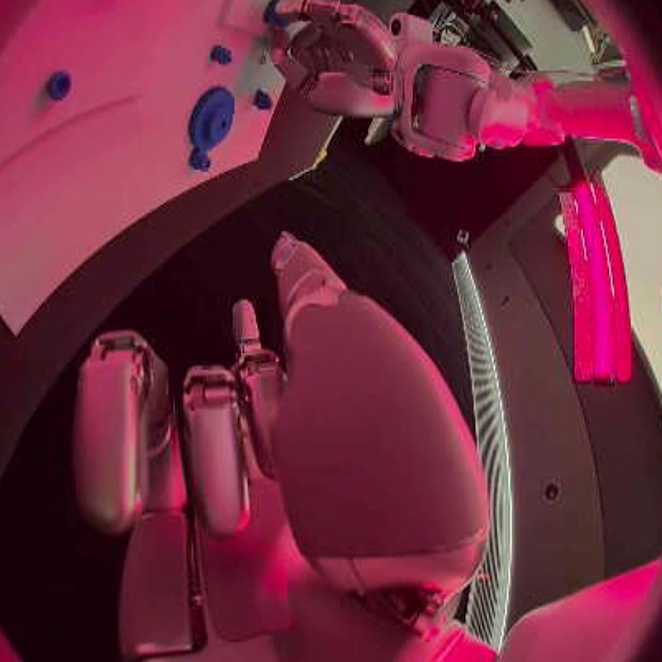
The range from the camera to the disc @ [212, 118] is 17.1cm.
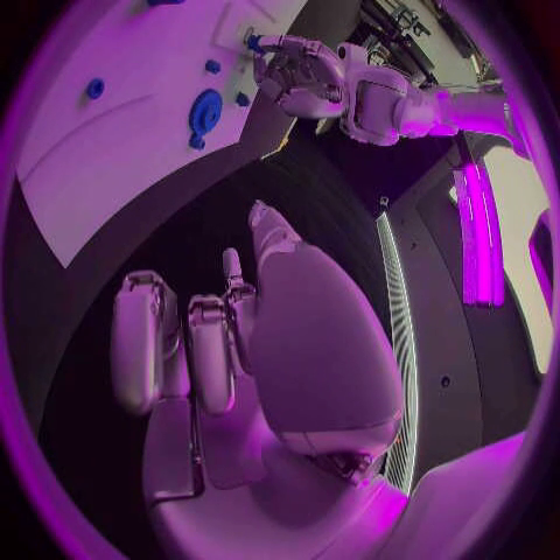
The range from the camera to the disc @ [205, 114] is 16.5cm.
